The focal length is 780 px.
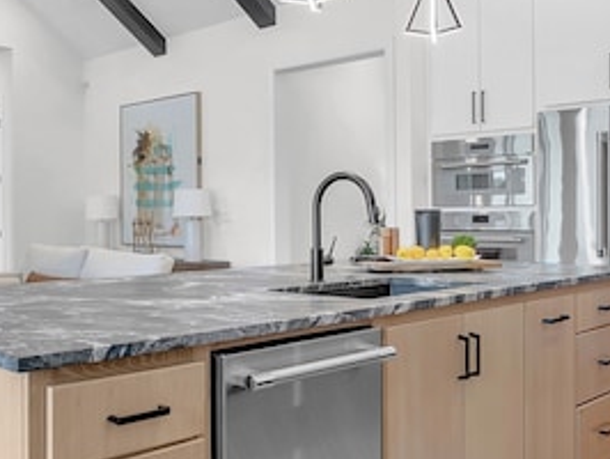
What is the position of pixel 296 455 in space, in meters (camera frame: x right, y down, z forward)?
(-0.03, 0.50, 1.77)

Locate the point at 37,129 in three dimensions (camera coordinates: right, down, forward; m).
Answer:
(-2.91, -1.09, 8.16)

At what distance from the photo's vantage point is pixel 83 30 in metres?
8.13

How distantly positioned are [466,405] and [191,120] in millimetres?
5543

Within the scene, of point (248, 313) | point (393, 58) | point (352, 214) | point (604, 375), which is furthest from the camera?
point (352, 214)

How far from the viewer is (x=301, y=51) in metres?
6.67

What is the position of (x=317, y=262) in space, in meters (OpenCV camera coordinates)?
(0.03, 0.11, 2.64)

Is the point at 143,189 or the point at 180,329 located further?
the point at 143,189

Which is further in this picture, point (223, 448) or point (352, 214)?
point (352, 214)

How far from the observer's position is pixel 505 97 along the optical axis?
5329mm

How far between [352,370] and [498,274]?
49.5 inches

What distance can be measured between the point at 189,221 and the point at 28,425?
6.30m

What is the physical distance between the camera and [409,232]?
5.72 m

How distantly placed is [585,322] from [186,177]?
5.02m

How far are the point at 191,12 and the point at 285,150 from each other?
162cm

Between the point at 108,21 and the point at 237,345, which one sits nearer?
the point at 237,345

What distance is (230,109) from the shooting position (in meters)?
7.24

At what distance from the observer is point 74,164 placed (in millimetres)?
8502

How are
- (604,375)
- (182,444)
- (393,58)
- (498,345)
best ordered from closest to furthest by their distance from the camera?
(182,444) → (498,345) → (604,375) → (393,58)

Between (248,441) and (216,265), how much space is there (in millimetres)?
5552

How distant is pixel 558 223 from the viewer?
513 centimetres

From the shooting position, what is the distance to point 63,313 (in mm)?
1758

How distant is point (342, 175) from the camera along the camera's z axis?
2.46 metres
